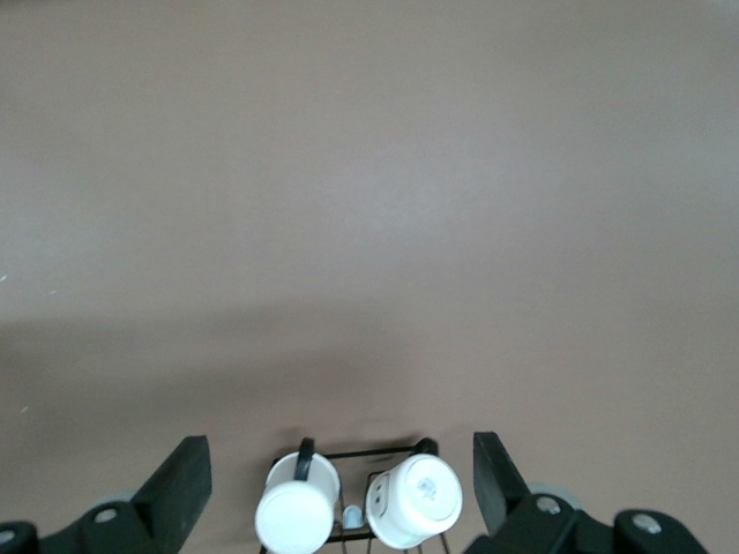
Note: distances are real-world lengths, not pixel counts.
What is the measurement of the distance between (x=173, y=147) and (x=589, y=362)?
2.192ft

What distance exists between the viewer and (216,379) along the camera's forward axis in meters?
0.64

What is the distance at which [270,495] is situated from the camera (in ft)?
1.66

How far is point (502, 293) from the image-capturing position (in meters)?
0.64

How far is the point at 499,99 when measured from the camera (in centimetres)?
61.8

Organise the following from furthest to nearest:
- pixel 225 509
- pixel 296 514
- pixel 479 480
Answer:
pixel 225 509 → pixel 296 514 → pixel 479 480

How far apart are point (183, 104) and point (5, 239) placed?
1.003 ft

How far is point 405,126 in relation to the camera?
616 mm

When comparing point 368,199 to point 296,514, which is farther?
point 368,199

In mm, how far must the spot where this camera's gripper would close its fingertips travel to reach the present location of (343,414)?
506

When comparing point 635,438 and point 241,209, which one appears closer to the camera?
point 241,209

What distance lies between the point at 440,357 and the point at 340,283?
18.1 centimetres

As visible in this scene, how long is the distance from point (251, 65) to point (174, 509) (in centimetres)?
60.2

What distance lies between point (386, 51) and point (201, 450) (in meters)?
0.59

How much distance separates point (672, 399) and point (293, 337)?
1.892 feet

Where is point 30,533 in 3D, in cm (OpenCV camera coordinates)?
(-7.6, 5.7, 9.9)

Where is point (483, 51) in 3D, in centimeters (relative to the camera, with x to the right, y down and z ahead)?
(15.2, -31.3, 61.1)

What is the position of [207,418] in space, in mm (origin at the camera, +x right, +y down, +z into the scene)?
(-238, 201, 640)

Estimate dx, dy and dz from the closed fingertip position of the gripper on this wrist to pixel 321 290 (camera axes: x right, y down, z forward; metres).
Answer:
(-0.061, -0.044, 0.468)

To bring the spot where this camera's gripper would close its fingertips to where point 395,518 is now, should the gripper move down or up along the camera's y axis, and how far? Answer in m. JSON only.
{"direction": "down", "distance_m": 0.218}

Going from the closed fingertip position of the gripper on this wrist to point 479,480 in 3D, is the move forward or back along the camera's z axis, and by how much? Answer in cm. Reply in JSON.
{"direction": "back", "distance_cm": 2.2}

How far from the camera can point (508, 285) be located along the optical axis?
0.64 metres

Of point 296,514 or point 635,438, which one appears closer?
point 296,514

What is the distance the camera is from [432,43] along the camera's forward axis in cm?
60.7

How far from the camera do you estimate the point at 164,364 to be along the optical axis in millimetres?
631

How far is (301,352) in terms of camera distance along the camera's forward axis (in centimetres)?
63.9

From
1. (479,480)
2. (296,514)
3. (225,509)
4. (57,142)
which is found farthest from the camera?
(225,509)
